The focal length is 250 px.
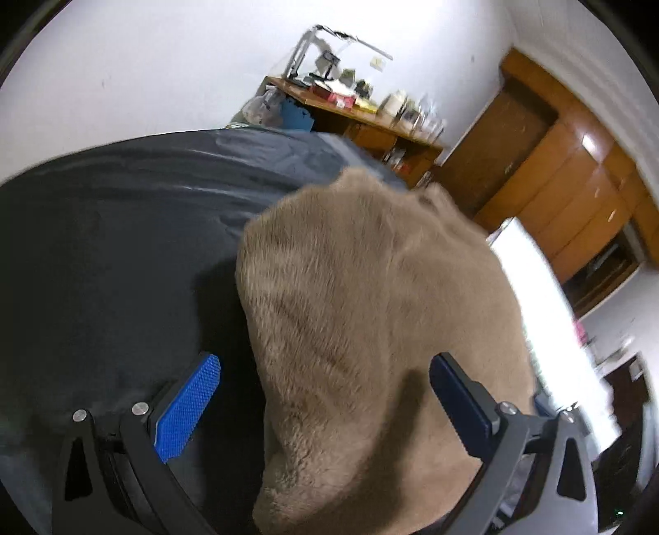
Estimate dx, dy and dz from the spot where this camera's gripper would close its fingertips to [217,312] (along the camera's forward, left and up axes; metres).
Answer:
(0.051, 0.081, 0.011)

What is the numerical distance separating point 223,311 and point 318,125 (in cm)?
141.1

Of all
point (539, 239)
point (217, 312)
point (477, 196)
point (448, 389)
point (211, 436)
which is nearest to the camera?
point (448, 389)

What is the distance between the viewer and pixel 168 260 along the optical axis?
18.7 centimetres

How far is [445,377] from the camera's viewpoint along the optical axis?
89 millimetres

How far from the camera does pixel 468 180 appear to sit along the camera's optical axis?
2.883 metres

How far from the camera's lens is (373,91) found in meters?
1.574

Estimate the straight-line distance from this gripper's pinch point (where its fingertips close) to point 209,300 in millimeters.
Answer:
106

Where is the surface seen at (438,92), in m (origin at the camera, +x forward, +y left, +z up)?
(1.851, -1.173, 1.924)

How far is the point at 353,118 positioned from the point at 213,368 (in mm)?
1438

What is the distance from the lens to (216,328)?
0.174 m

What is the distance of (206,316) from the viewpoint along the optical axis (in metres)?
0.177

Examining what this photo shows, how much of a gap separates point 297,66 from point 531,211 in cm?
278.6

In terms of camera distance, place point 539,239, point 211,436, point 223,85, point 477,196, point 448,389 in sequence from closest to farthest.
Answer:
point 448,389 < point 211,436 < point 223,85 < point 539,239 < point 477,196

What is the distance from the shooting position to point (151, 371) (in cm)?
13.4

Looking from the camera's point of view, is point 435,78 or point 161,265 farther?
point 435,78

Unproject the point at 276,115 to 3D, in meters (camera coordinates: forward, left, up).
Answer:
(1.244, 0.274, 0.981)

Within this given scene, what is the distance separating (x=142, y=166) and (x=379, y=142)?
1.490m

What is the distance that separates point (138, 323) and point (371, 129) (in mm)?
1498

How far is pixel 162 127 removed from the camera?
101.4 cm

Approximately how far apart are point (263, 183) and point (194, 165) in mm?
95

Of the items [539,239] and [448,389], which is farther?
[539,239]

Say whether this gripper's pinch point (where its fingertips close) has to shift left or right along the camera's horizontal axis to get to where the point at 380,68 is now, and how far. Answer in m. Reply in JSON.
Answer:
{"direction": "right", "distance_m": 0.434}

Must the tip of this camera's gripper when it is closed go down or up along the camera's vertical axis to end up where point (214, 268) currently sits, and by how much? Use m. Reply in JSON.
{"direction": "up", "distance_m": 0.046}

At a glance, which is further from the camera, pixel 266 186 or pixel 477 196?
pixel 477 196

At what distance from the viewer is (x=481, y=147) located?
2623 millimetres

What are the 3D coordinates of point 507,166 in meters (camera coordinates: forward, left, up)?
(2.433, -2.423, 1.525)
